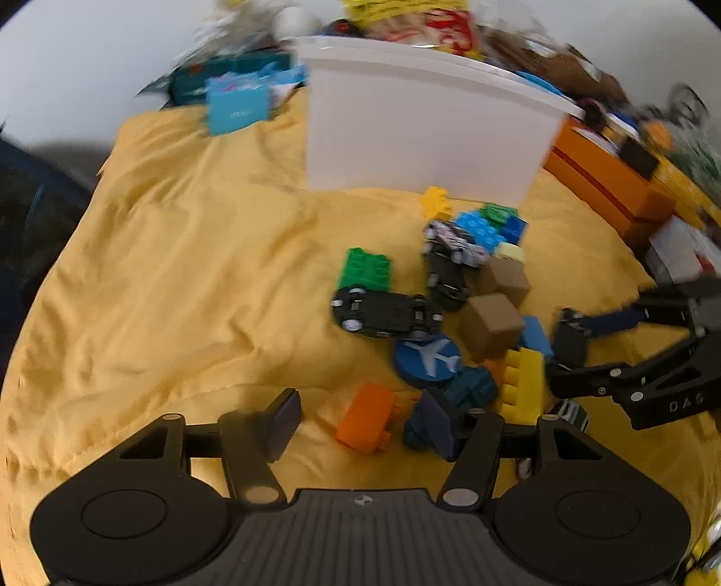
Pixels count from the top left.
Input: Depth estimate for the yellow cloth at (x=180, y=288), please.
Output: ~20.0 centimeters
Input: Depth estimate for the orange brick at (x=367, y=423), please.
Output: ~15.7 centimeters
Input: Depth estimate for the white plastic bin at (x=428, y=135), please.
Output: ~25.7 centimeters
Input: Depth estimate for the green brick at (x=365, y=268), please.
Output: ~21.4 centimeters
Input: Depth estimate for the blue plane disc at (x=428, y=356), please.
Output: ~19.1 centimeters
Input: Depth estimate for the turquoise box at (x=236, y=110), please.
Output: ~35.4 centimeters
